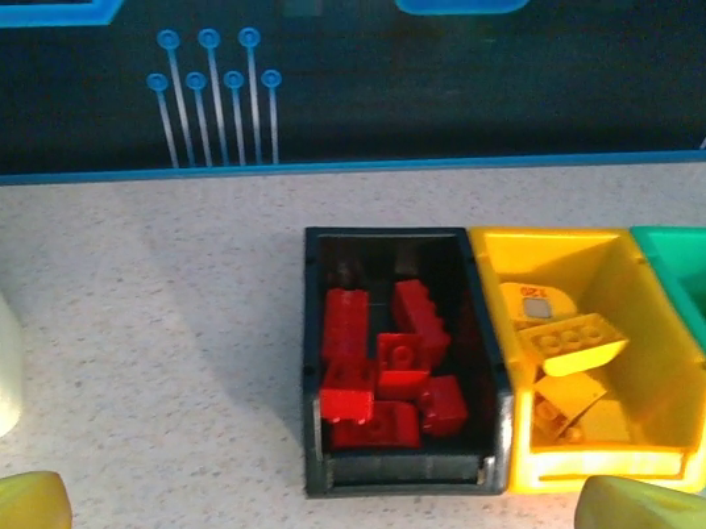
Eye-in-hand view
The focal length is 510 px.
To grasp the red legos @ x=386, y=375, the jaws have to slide right.
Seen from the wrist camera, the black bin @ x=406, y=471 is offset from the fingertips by 2.0 inches right.
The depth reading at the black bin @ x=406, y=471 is 11.9 inches.
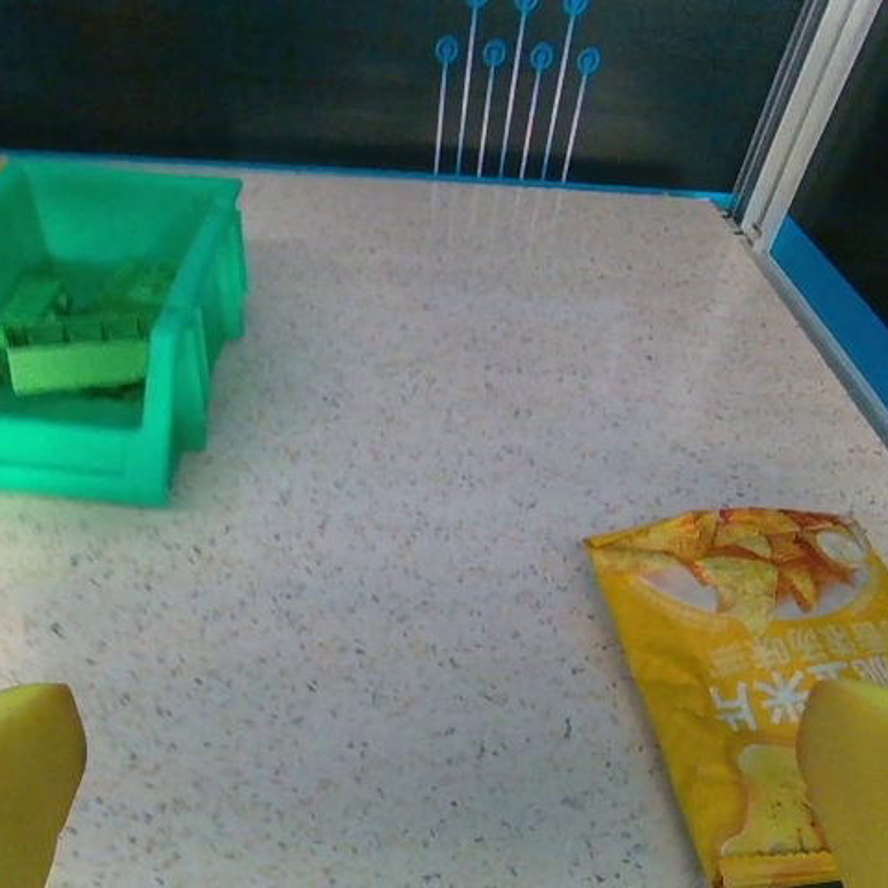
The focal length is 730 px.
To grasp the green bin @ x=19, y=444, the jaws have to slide left.
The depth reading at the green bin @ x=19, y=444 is 11.0 inches.
